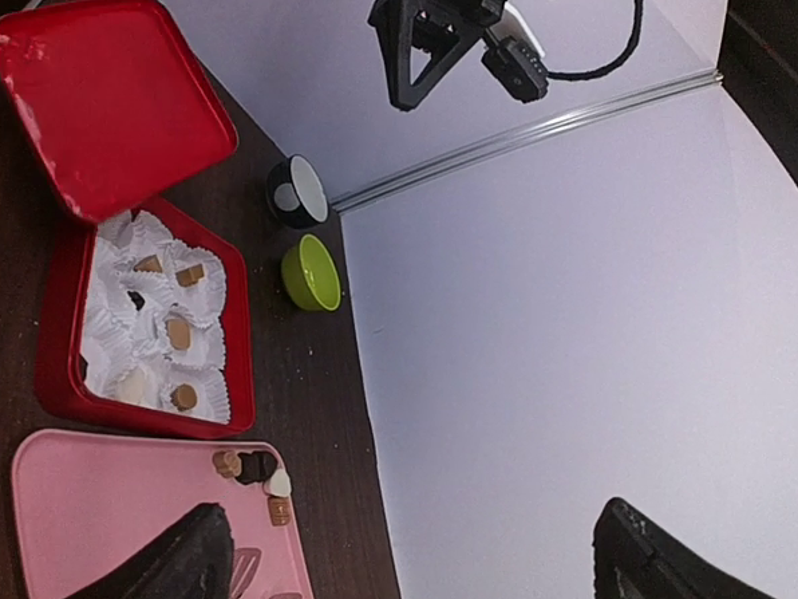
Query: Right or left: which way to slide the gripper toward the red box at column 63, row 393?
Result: Left
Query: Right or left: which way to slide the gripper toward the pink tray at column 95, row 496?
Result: Left
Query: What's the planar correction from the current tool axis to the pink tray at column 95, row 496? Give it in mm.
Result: Left by 216 millimetres; down by 142 millimetres
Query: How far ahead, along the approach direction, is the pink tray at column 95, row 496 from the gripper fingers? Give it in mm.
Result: 101 millimetres
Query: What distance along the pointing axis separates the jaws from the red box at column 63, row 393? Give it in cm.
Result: 11.4 centimetres
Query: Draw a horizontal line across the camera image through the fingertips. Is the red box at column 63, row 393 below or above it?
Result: Above
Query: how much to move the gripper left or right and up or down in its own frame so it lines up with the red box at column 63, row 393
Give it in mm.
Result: Left by 212 millimetres; down by 60 millimetres
